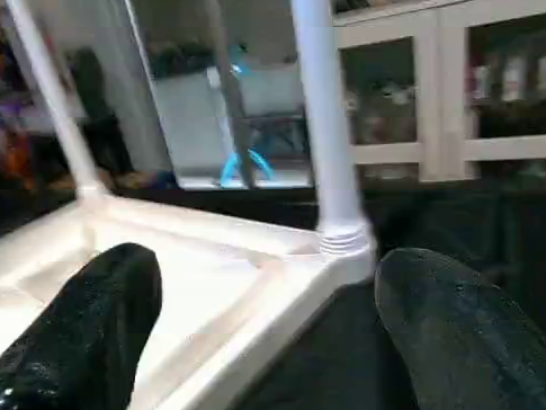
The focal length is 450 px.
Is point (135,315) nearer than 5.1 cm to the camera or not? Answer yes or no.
No
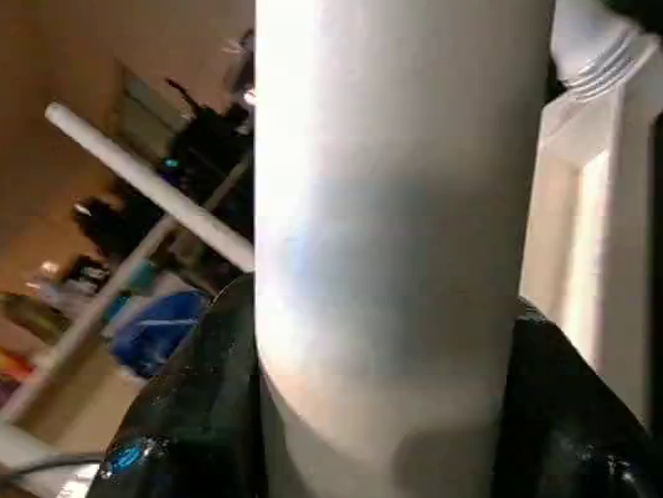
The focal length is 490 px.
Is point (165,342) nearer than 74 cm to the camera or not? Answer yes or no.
No
